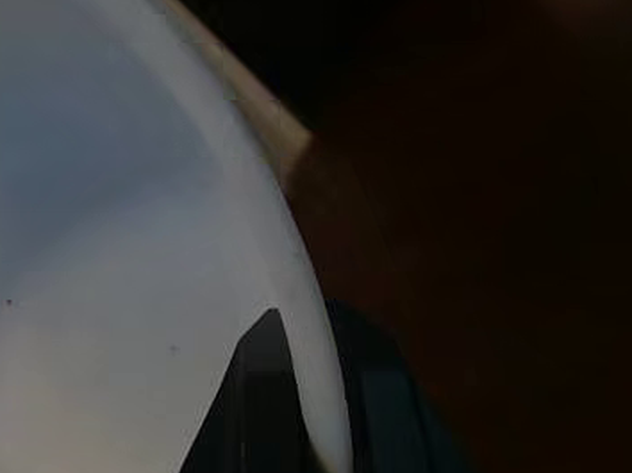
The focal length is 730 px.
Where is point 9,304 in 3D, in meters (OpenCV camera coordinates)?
(-0.061, 0.014, 0.139)

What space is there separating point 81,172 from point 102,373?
0.038 metres

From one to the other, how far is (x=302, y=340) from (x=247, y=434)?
0.011 meters

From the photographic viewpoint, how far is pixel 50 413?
0.453ft

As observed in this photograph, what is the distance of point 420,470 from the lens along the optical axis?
0.071m

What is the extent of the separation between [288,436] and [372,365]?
0.014m

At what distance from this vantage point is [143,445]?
13.0cm

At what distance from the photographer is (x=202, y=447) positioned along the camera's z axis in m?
0.073

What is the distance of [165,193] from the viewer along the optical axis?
117mm

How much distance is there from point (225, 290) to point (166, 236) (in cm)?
1.4

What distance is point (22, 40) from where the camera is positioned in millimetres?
107

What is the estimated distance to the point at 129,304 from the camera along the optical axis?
126mm

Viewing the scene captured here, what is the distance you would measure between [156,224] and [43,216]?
2.7 centimetres

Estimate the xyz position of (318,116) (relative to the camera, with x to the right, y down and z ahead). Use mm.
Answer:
(1, -135, 825)

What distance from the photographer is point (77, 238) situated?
0.129 meters

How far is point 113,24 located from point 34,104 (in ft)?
0.179

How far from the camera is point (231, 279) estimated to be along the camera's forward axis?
4.54 inches

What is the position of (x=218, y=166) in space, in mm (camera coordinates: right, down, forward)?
(-10, -7, 70)
